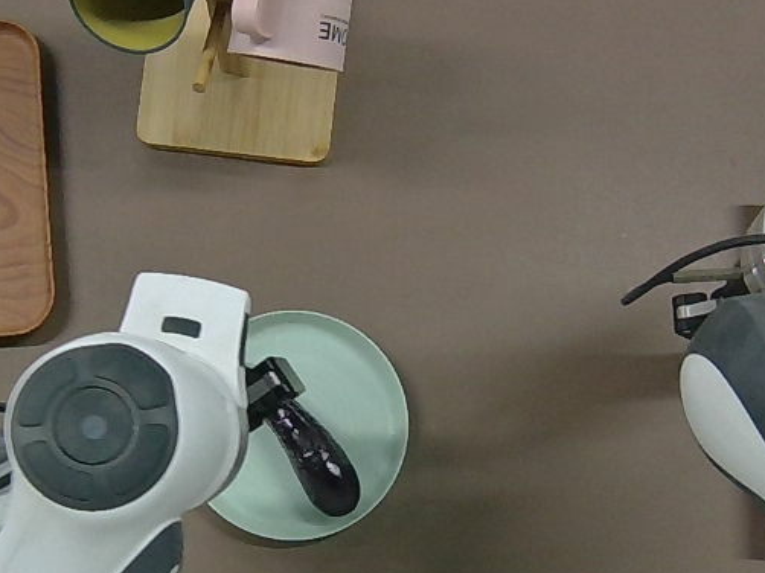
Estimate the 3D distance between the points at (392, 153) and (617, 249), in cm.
20.4
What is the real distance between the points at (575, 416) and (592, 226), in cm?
16.1
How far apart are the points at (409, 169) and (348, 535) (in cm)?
30.9
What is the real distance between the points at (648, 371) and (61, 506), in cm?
56.7
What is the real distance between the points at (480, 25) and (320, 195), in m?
0.200
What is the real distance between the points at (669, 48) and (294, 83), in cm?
31.8
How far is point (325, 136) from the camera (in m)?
0.866
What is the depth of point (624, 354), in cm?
85.4
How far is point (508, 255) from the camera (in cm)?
86.7
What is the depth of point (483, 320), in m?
0.856
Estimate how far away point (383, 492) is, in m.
0.839
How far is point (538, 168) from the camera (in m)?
0.876
